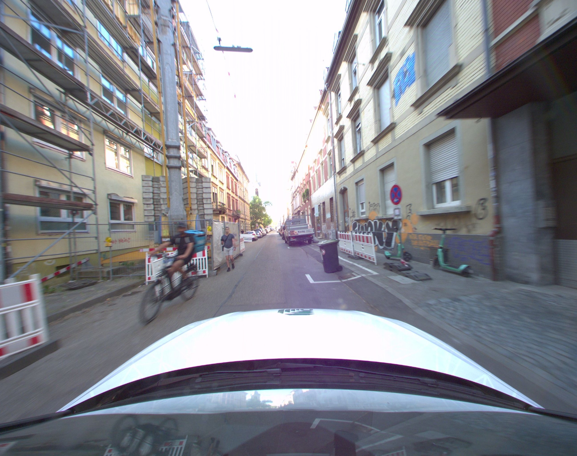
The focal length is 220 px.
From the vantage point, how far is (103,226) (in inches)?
357

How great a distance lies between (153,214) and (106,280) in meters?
4.14

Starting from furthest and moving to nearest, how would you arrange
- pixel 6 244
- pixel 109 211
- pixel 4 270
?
pixel 109 211, pixel 4 270, pixel 6 244

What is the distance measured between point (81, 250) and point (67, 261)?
1.28 meters

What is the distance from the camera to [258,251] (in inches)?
570

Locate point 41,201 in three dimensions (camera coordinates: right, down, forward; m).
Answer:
(-6.66, -0.65, 5.73)

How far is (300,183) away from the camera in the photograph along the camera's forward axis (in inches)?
1505

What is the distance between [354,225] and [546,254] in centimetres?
917

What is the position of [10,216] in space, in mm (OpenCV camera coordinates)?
(-7511, -267, 5745)

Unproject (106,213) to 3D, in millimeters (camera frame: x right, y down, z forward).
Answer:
(-7947, -543, 9225)

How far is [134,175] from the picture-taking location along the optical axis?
11.3 m

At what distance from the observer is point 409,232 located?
7537 mm

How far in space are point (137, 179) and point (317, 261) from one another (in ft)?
33.9

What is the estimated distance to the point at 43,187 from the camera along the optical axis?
6.71 meters

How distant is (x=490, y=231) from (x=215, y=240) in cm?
788

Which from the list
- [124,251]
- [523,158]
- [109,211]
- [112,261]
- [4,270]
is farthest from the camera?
[124,251]

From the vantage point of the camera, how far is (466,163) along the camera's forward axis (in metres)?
5.38

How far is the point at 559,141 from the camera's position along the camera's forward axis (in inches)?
157

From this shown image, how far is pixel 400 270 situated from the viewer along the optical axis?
19.0 feet

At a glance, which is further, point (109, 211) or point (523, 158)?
point (109, 211)

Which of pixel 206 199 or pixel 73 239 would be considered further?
pixel 206 199

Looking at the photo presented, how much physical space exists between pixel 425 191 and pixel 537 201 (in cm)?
297

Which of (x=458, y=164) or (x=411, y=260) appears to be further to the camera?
(x=411, y=260)
